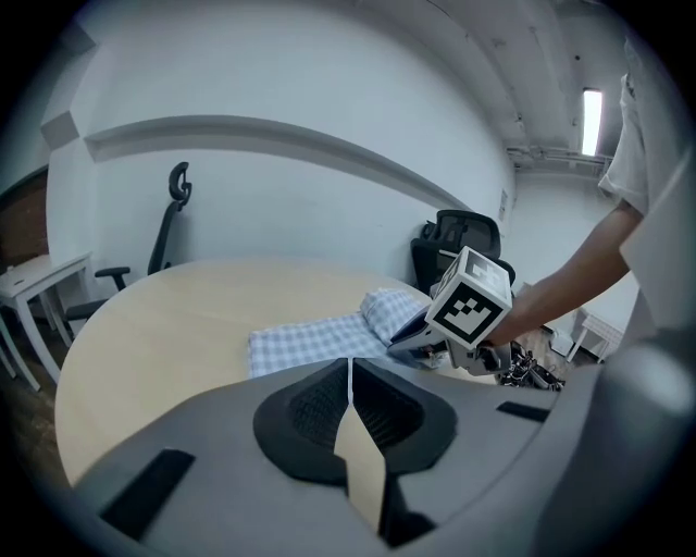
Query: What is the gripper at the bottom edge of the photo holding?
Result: Nothing visible
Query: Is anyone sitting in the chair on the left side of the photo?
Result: No, that chair is empty.
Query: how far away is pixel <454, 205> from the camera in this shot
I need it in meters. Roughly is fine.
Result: It's roughly 1.73 m from the lens.
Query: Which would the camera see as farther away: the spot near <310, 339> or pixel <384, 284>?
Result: Pixel <384, 284>, it's more distant.
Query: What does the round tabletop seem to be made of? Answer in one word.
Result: Wood
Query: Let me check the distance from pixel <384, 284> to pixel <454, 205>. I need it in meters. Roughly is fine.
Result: Roughly 1.84 m.
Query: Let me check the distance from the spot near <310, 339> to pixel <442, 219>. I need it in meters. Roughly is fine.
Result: Best guess: 0.78 m.
